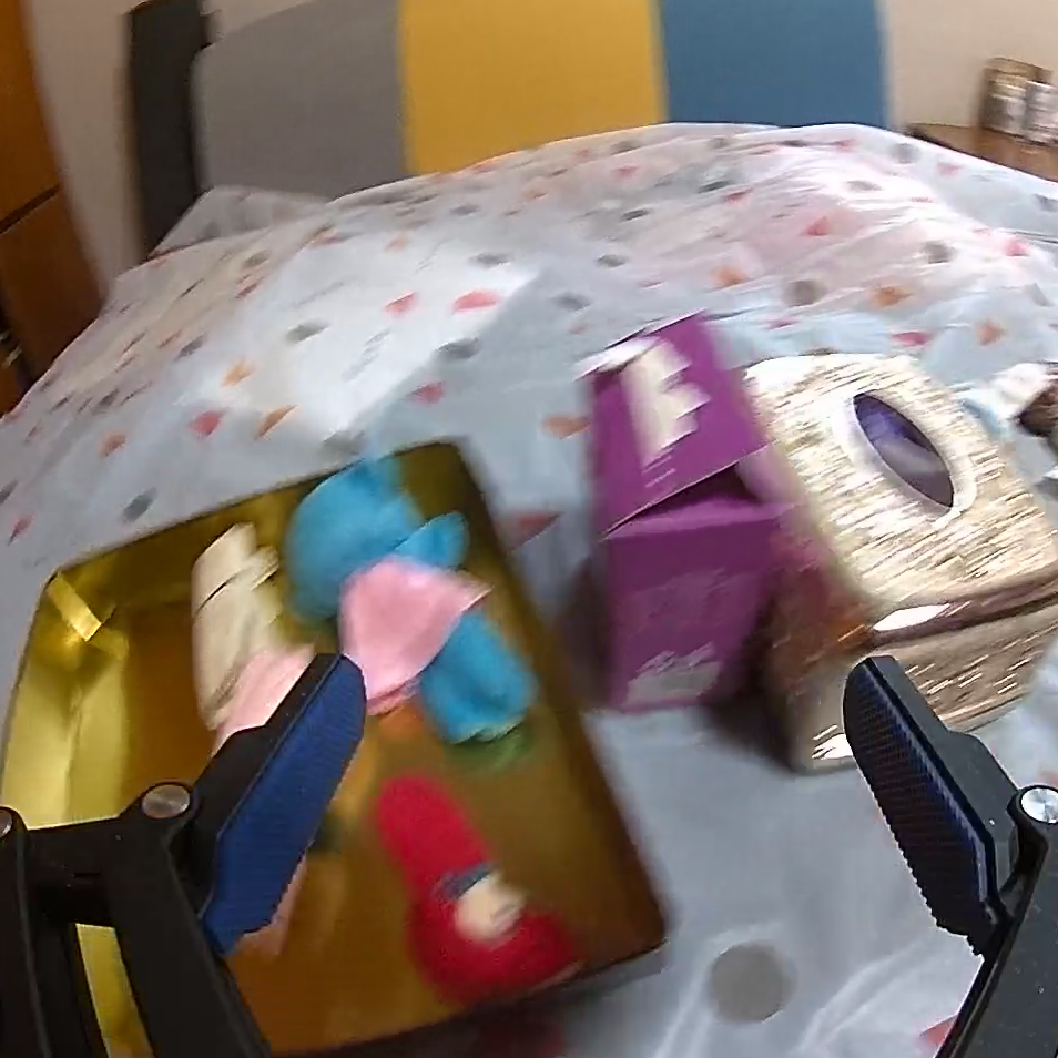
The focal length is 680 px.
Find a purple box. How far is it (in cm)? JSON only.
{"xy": [684, 538], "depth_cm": 22.2}
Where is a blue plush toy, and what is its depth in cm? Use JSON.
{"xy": [358, 518], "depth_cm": 30.6}
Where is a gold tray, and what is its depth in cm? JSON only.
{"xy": [105, 723], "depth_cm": 28.1}
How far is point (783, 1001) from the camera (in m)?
0.183
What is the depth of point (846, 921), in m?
0.206
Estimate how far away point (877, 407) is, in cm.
29.0
